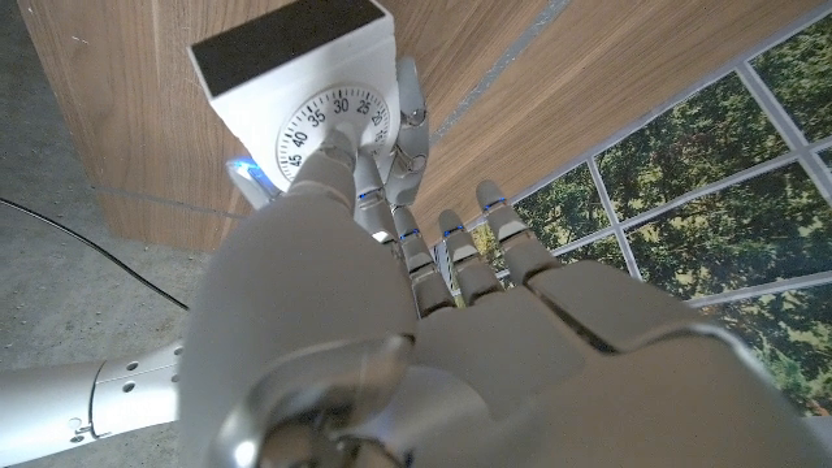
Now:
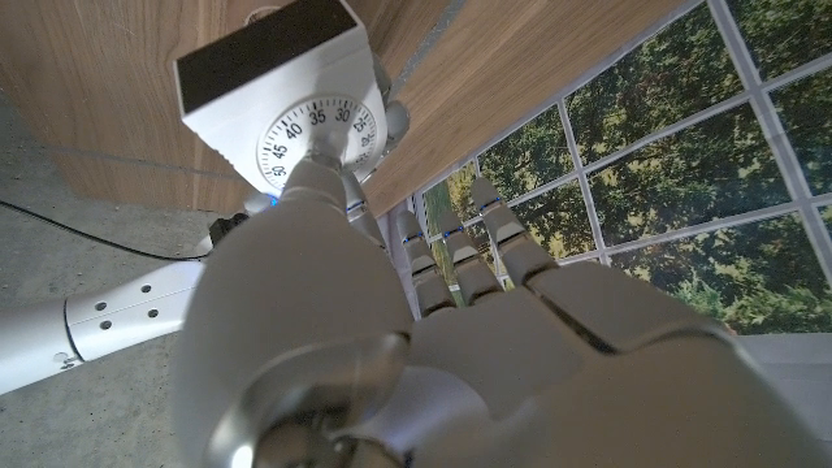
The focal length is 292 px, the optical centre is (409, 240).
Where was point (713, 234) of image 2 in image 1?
[779, 296]
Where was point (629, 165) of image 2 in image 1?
[672, 222]
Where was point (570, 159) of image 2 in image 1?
[604, 214]
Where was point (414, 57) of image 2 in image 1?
[452, 115]
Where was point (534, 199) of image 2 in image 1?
[568, 254]
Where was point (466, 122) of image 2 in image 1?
[495, 177]
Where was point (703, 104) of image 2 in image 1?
[747, 163]
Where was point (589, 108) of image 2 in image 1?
[621, 166]
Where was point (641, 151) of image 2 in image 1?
[683, 208]
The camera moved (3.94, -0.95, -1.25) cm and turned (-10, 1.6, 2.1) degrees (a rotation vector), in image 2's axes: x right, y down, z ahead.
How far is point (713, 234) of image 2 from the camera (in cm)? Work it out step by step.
In image 1: (779, 296)
Lens distortion: small
Without the rotation = (779, 296) rotated by (10, -1.6, -2.1) degrees = (755, 231)
Disparity in x = 755 − 713 = 42 px
Pixels from centre = 755 − 409 = 346 px
Depth = (focal length × move right − pixels from centre × move ahead) ÷ disparity = (292 × 3.94 − 346 × (-1.25)) ÷ 42 = (1150.48 − (-432.5)) ÷ 42 = 1582.98 ÷ 42 = 37.7 cm
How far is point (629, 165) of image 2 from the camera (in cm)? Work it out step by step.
In image 1: (672, 222)
Lens distortion: small
Without the rotation = (672, 222) rotated by (10, -1.6, -2.1) degrees = (663, 161)
Disparity in x = 663 − 629 = 34 px
Pixels from centre = 663 − 409 = 254 px
Depth = (focal length × move right − pixels from centre × move ahead) ÷ disparity = (292 × 3.94 − 254 × (-1.25)) ÷ 34 = (1150.48 − (-317.5)) ÷ 34 = 1467.98 ÷ 34 = 43.2 cm
